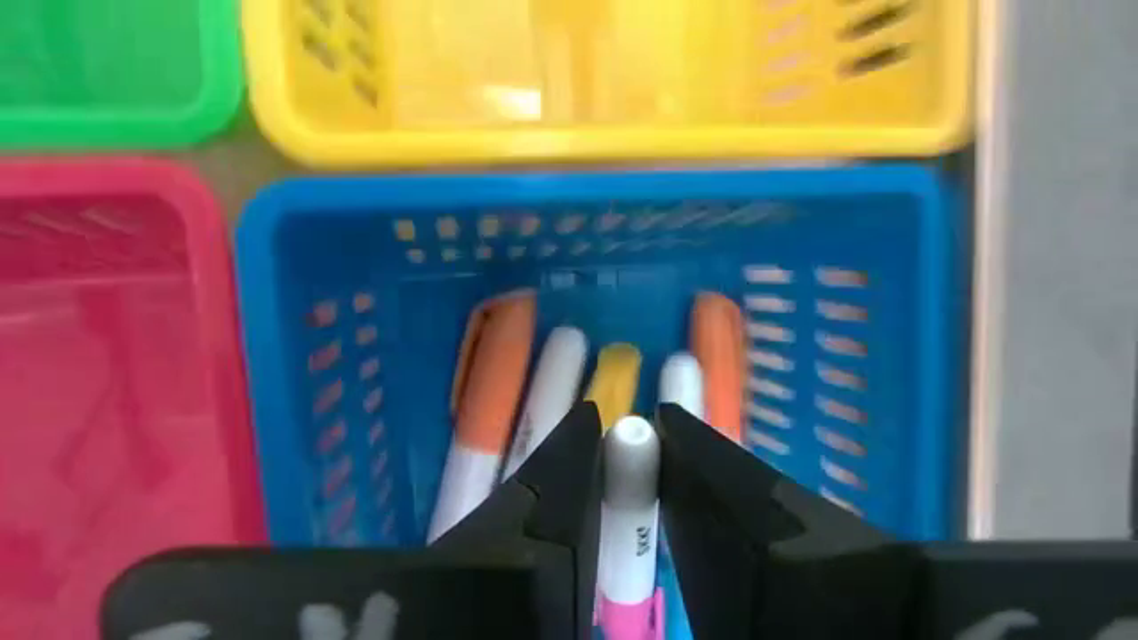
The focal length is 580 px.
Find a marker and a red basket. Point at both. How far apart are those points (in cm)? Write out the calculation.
Marker: at (500, 328), depth: about 13.4 cm
Red basket: at (128, 472), depth: about 13.1 cm
Difference in the image plane: about 9.1 cm
Depth difference = 13.4 - 13.1 = 0.3 cm
Straight-line distance = sqrt(difference in the image plane^2 + depth difference^2) = sqrt(9.1^2 + 0.3^2) = 9.1 cm
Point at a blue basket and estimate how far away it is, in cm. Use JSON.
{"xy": [420, 240], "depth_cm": 10.6}
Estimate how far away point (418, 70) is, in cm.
13.1
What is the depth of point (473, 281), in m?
0.140
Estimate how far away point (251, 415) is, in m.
0.082
